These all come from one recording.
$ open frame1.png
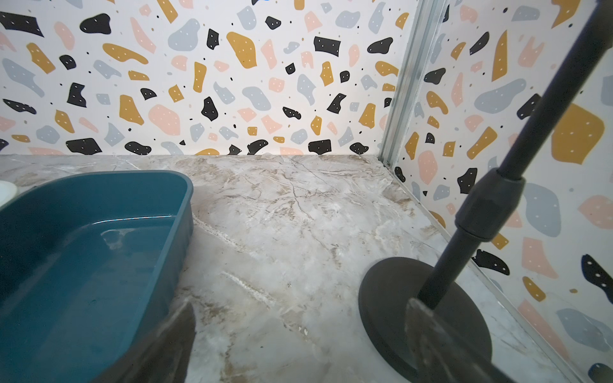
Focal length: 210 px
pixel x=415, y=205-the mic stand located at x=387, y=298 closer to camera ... the mic stand located at x=387, y=298
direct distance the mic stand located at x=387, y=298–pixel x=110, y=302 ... 25.9 centimetres
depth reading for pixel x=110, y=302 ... 19.5 centimetres
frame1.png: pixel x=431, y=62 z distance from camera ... 41.0 centimetres
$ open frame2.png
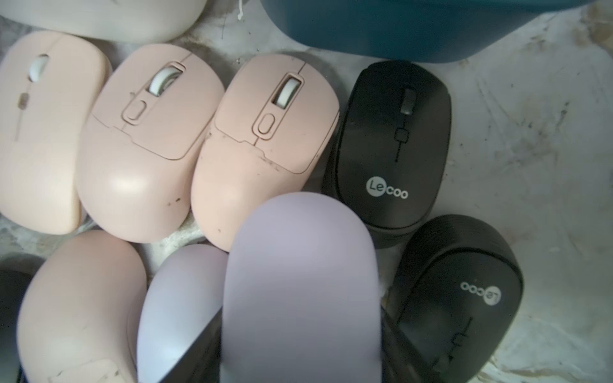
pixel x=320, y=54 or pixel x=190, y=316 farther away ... pixel x=320, y=54
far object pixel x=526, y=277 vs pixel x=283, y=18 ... pixel x=526, y=277
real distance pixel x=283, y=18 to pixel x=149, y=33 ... 7.3 centimetres
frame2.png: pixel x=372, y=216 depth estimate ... 10.7 centimetres
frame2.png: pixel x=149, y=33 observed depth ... 11.5 centimetres
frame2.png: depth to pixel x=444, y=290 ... 11.0 centimetres
